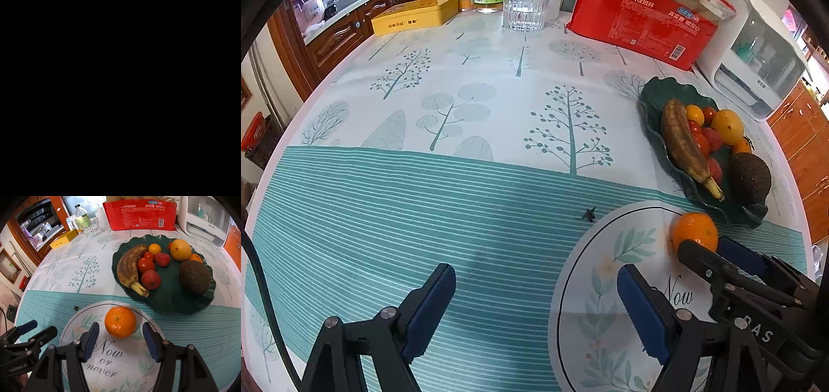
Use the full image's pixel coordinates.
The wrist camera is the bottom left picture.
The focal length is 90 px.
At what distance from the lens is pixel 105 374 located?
111 mm

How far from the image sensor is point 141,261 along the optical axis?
155mm

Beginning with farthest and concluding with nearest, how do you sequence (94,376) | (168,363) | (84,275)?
(84,275) → (94,376) → (168,363)

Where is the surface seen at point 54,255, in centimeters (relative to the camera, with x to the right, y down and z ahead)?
(-35.1, -23.5, 35.0)

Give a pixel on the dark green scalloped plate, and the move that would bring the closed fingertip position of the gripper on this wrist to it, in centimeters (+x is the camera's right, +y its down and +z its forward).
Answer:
(173, 301), offset (8.8, -3.3, 0.9)

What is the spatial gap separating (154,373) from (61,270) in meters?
0.36

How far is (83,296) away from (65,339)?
0.328 feet

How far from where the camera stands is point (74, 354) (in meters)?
0.06

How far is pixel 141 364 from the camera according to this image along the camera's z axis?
111 millimetres

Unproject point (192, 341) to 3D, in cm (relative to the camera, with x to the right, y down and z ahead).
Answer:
(12.0, 7.0, 10.8)

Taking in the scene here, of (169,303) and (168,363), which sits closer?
(168,363)

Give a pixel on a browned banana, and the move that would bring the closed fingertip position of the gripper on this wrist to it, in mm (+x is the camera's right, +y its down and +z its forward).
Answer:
(129, 268), offset (13, -86, 10)

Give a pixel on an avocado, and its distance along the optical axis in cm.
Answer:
(194,277), 10.4 cm

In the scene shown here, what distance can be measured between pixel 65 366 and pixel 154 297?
212mm

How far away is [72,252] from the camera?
300mm

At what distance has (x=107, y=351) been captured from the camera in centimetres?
12.9

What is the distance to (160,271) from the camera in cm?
17.2

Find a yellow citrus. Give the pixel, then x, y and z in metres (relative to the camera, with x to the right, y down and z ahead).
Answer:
(180, 249), at (0.125, -0.105, 0.142)

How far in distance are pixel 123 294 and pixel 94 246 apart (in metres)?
0.23

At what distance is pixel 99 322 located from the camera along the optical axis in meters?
0.15

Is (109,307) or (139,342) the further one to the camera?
(109,307)
